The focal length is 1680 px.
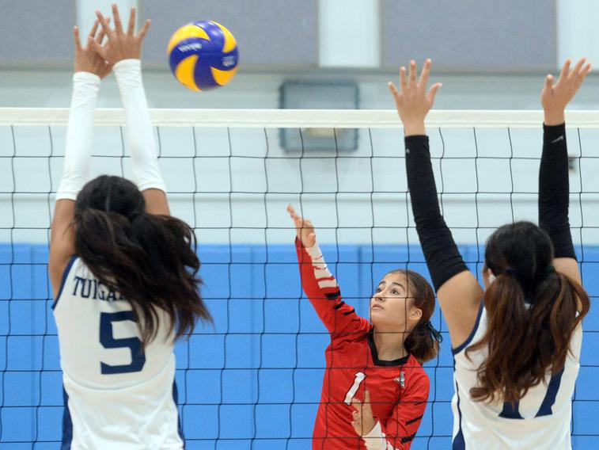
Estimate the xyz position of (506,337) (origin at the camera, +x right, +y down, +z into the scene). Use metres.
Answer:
(0.52, 0.28, 4.16)

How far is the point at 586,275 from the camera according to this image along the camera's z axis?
12.4m

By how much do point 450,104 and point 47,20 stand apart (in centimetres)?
341

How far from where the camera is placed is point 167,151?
1328cm

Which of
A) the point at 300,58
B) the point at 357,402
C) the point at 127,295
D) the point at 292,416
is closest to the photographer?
the point at 127,295

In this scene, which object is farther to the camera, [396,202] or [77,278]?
[396,202]

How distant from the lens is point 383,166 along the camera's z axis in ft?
44.3

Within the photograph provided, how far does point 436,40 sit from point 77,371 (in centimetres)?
1006

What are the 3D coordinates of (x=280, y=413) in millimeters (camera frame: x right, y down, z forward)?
(-135, 1338, 11947)

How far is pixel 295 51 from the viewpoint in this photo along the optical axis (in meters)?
13.8

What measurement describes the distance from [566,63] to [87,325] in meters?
1.56

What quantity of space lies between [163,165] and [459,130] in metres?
2.46

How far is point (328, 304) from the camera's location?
272 inches

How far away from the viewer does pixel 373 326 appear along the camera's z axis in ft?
23.1

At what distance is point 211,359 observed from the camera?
1173 cm

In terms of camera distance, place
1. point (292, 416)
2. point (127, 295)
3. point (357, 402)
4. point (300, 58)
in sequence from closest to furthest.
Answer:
point (127, 295) < point (357, 402) < point (292, 416) < point (300, 58)

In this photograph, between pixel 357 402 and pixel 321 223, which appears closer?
pixel 357 402

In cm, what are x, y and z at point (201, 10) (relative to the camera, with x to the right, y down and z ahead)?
(-80, -175, 1370)

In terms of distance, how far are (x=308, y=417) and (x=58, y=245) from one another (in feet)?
25.0

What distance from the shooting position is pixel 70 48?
13737 millimetres

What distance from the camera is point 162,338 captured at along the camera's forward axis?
4.30 metres

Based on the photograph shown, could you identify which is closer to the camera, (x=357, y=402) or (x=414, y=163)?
(x=414, y=163)

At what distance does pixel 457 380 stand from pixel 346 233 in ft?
28.0
